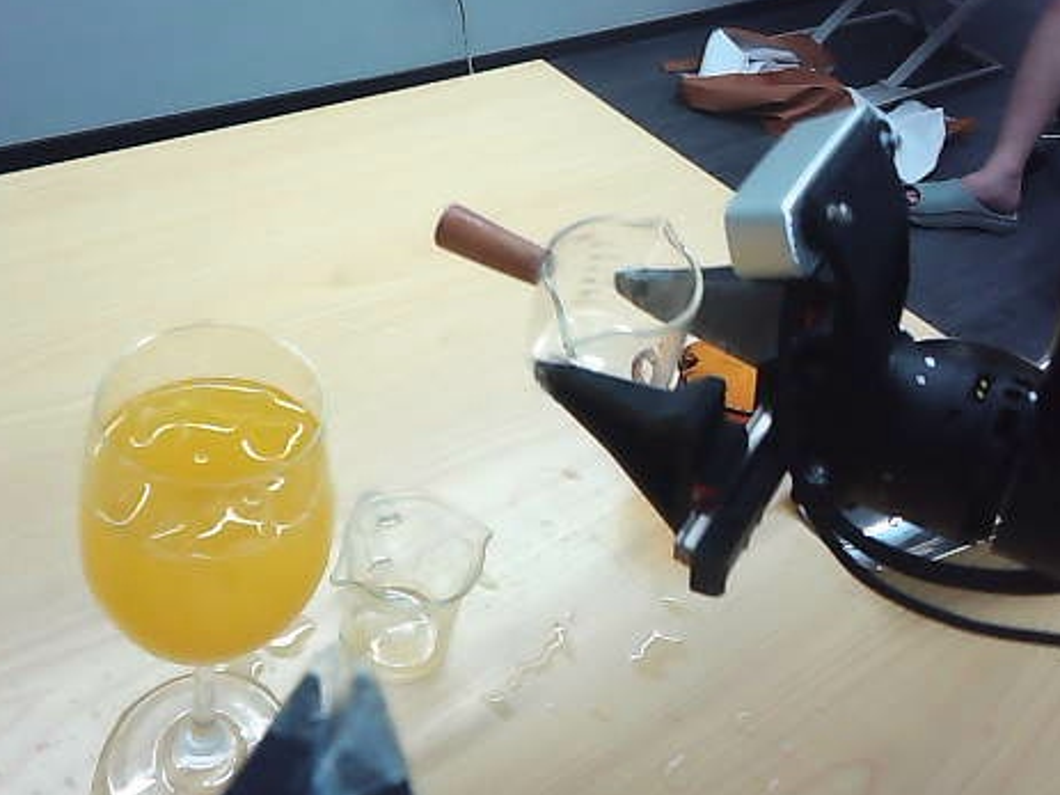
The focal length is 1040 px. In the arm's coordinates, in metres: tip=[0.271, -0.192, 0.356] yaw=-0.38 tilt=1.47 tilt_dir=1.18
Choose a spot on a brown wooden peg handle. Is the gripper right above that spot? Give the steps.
Brown wooden peg handle: pixel (491, 243)
Spot straight below the gripper: below the picture
Gap right in the picture ≈ 0.040 m
Gap up in the picture ≈ 0.285 m
Picture right, in the arm's axes = (cos(yaw), sin(yaw)) = (cos(-0.38), sin(-0.38)) = (0.929, -0.371)
Picture up, in the arm's axes = (-sin(yaw), cos(yaw)) = (0.371, 0.929)
Move = gap right × picture right + gap up × picture up = 0.040 × (0.929, -0.371) + 0.285 × (0.371, 0.929) = (0.143, 0.250) m
Goal = tip + move = (0.271, -0.192) + (0.143, 0.250) = (0.414, 0.058) m
Length of the move = √(0.143² + 0.250²) = 0.288 m
Lined up (within 0.02 m)? 0.288 ≥ 0.02, so no
